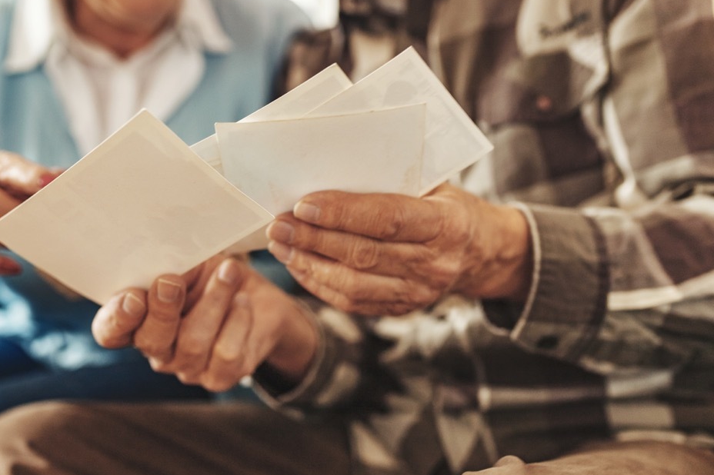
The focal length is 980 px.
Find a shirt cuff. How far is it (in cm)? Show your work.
Location: (560, 285)
Edges: (547, 353), (572, 211)
Size in the image = √((572 - 547)² + (353 - 211)²) = 144 px
Actual size ≈ 9.5 cm
Depth = focal length × actual size / size in the image = 980 × 9.5 / 144 = 64.7 cm
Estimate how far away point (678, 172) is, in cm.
68.3
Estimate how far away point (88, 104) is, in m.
0.922
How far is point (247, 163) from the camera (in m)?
0.570
